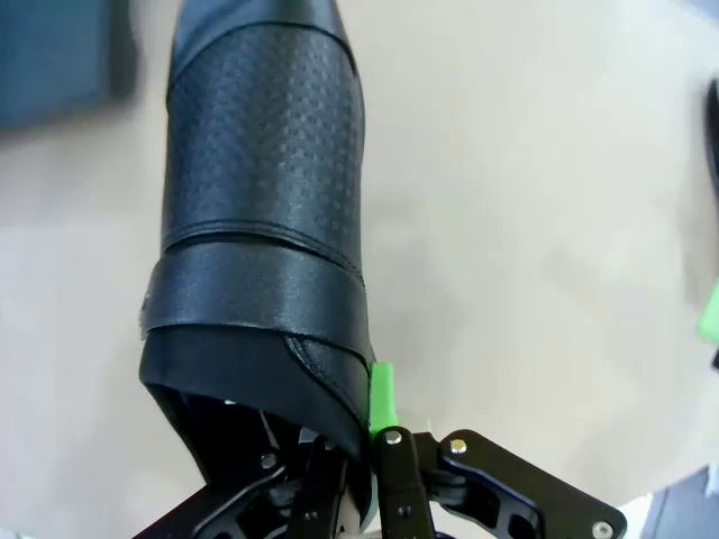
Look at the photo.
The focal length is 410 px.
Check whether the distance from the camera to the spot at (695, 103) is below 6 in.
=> nope
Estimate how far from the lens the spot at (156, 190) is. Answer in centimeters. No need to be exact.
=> 27 cm
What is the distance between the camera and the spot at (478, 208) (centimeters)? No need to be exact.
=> 30 cm
